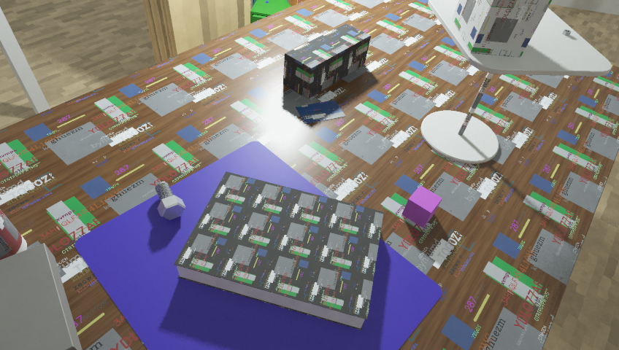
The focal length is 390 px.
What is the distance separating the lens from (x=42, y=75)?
76.92 inches

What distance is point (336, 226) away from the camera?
21.29 inches

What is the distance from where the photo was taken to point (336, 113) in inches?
30.17

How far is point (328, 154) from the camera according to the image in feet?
2.25

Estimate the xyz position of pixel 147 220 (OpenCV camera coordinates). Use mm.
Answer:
(-233, 65, 558)

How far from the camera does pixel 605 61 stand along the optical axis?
1.795ft

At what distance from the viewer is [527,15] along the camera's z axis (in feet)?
1.60

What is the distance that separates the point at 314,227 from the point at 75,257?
31.7 centimetres

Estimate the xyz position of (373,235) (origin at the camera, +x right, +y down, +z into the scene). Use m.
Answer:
(0.088, 0.084, 0.536)

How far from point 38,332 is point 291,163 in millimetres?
404

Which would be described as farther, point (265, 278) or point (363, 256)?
point (363, 256)

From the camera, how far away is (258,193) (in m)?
0.57

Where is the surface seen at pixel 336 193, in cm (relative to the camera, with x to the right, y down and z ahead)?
(4.3, 3.0, 62.7)

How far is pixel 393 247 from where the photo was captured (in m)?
0.57

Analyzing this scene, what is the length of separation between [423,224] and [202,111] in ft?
1.46

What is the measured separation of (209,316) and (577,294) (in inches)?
56.92

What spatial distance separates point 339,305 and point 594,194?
0.53 m

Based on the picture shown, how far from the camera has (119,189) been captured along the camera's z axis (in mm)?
592

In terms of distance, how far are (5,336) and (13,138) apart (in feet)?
1.22
